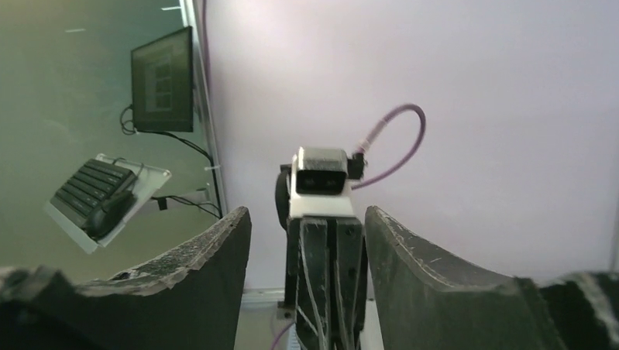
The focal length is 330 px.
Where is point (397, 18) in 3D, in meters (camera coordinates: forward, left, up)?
(0.738, -0.197, 0.348)

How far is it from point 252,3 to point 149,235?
73.0 centimetres

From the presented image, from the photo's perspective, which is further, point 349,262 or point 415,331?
point 349,262

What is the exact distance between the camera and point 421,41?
74.9cm

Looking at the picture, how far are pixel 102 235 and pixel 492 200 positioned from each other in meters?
0.867

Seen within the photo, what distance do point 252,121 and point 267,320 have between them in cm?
48.9

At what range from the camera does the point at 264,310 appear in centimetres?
85.7

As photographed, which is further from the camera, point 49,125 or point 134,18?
point 49,125

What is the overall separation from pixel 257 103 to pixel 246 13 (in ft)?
0.659

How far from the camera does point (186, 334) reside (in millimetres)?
74

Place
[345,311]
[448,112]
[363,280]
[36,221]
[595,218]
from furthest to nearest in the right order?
[36,221], [595,218], [448,112], [363,280], [345,311]

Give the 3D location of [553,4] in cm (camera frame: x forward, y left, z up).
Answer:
(71.7, -53.0, 37.1)

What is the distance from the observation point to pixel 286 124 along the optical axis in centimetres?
81.4

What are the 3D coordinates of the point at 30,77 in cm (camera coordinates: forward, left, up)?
(86.6, 73.7, 25.9)

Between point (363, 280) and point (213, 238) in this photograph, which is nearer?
point (213, 238)

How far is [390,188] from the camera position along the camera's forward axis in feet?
2.787

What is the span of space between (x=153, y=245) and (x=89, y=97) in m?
0.462

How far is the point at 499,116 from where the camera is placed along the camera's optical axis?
0.788 metres

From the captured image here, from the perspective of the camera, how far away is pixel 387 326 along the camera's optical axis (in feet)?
0.347

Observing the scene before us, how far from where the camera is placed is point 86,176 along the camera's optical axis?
2.602ft

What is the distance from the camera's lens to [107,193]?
0.669 m

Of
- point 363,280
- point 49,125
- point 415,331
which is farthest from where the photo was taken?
point 49,125

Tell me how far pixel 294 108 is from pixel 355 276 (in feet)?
1.967
